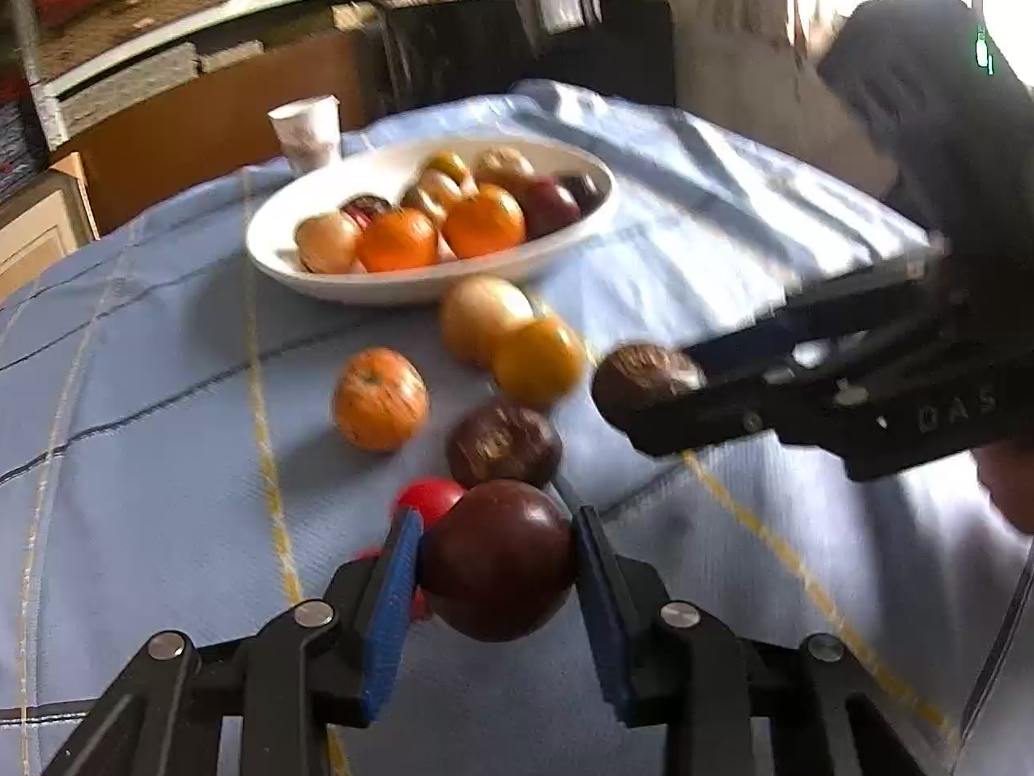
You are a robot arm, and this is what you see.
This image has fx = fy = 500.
Compared to 0.7in, is the smooth plum at (503, 566) wider? True or false?
Answer: True.
Now determine: the smooth plum at (503, 566) or the cloth at (122, 368), which is farther from the camera?
Answer: The cloth is the more distant one.
